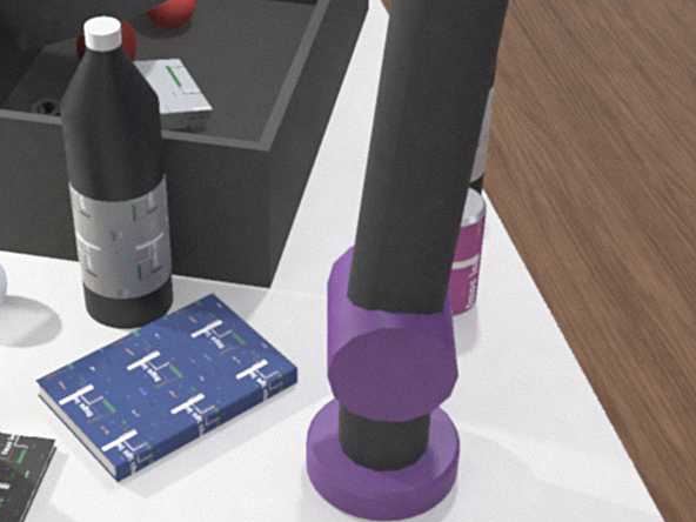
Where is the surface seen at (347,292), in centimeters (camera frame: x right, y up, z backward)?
(0.0, -2.5, -106.4)

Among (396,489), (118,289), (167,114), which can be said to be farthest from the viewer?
(167,114)

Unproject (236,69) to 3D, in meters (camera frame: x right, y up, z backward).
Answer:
(-0.140, 0.240, -1.697)

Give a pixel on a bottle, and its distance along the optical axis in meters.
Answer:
[118, 183], 1.213 meters

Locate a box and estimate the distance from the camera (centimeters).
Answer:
(175, 94), 157.0 centimeters

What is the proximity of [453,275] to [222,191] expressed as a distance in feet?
0.780

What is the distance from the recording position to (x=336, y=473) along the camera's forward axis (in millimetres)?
1139

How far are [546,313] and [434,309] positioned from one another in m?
0.343

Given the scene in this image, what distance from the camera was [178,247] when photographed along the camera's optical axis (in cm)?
136.3

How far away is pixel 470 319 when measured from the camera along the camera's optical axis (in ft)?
4.422

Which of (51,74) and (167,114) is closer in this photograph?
(167,114)

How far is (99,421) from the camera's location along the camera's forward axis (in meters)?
1.199

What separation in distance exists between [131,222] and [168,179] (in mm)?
85

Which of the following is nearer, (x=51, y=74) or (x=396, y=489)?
(x=396, y=489)

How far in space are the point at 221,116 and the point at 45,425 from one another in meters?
0.521

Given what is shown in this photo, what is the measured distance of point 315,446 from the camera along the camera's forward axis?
1162mm

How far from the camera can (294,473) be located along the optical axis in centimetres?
118.4

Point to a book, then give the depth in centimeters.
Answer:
[165,385], 123.6 centimeters

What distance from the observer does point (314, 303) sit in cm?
136.0

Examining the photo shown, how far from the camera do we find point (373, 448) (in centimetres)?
112.6
